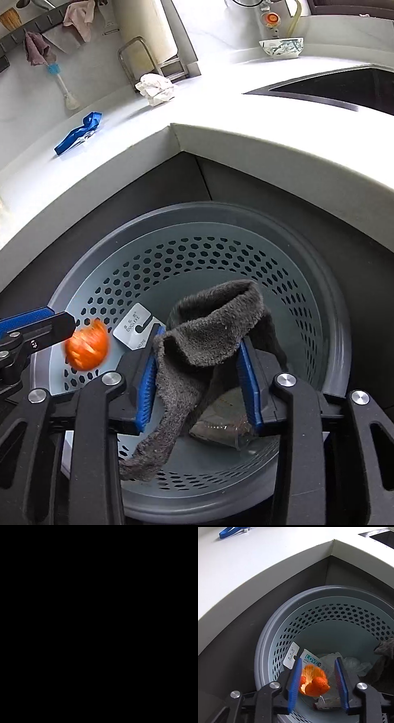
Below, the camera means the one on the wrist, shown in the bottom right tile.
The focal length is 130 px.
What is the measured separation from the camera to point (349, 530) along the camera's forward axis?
0.24 m

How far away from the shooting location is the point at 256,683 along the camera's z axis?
0.14 metres

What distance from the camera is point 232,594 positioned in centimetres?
12.6

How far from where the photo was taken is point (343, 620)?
278mm

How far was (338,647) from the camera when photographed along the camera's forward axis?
14.35 inches

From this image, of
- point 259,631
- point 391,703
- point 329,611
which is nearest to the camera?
point 391,703

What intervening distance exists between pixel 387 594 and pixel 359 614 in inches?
2.87

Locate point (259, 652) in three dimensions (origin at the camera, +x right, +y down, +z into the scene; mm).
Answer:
(-47, 34, 160)

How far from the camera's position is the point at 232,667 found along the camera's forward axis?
0.624ft

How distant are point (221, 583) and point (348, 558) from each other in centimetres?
21.0

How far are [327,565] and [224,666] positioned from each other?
274 millimetres

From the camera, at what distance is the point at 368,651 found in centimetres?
28.5

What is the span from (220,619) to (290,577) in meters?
0.12

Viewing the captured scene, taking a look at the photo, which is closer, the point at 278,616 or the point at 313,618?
the point at 278,616

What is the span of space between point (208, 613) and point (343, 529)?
322 millimetres

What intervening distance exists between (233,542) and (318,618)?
0.25 m

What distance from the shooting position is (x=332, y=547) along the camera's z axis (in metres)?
0.21

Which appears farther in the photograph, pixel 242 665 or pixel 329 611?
pixel 329 611

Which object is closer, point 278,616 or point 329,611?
point 278,616

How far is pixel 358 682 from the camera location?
7.3 cm

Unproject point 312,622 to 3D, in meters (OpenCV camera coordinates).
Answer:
(0.035, -0.005, 0.272)

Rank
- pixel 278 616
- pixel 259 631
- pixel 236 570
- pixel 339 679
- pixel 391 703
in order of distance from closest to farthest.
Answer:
pixel 391 703
pixel 339 679
pixel 236 570
pixel 278 616
pixel 259 631

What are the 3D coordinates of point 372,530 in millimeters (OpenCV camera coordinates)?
(228, -313, 289)
